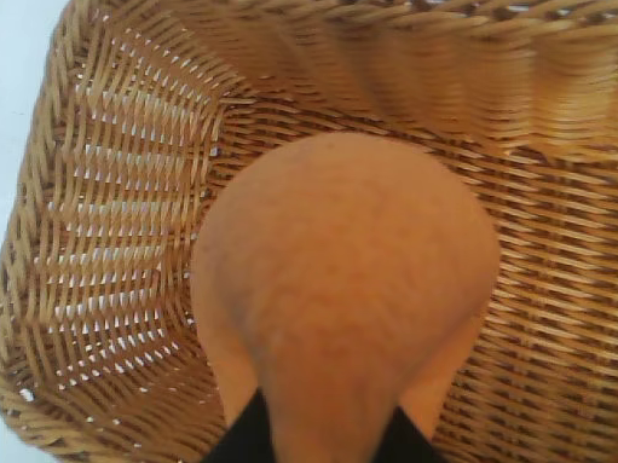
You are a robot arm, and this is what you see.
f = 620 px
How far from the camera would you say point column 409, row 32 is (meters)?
I'd say 0.187 meters.
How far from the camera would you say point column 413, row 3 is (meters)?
I'd say 0.181 meters.
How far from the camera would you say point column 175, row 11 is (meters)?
I'd say 0.232 meters.
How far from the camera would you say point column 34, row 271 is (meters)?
I'd say 0.244 meters.
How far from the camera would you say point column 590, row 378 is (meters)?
I'd say 0.222 meters.
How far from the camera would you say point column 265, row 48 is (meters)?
I'd say 0.238 meters.
